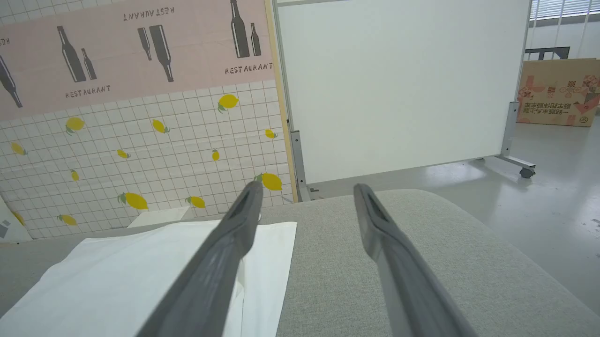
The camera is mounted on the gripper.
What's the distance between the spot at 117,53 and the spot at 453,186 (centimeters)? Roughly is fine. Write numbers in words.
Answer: one hundred fifty-eight centimetres
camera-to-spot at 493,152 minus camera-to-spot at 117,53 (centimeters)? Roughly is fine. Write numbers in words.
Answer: forty-six centimetres
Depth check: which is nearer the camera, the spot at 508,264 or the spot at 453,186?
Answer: the spot at 508,264
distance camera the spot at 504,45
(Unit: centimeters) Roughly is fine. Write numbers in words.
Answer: one hundred three centimetres
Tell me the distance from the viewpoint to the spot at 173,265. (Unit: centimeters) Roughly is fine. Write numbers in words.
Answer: thirty-four centimetres
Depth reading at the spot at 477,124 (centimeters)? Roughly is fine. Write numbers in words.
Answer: one hundred seventeen centimetres
